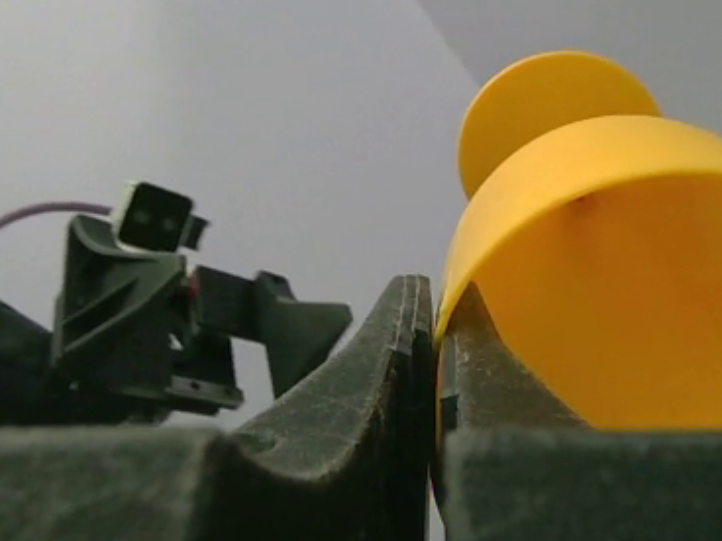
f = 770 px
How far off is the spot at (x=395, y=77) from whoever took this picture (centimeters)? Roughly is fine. Roughly 99 centimeters
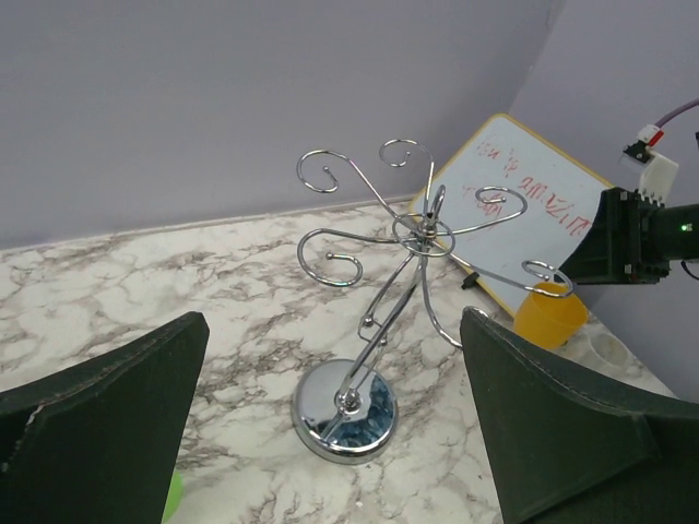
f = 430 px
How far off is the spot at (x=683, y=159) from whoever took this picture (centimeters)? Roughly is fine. Roughly 73 centimeters
